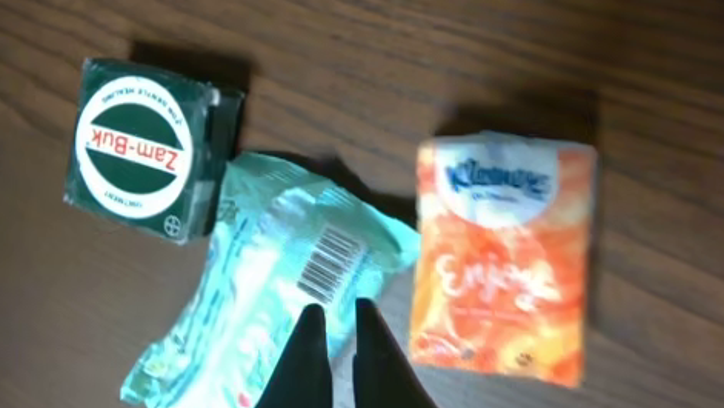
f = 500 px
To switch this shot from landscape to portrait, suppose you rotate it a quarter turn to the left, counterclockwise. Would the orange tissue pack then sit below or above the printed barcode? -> Above.
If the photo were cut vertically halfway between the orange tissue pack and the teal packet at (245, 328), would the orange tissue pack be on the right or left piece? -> Right.
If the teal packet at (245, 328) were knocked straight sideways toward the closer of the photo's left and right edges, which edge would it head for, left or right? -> Left.
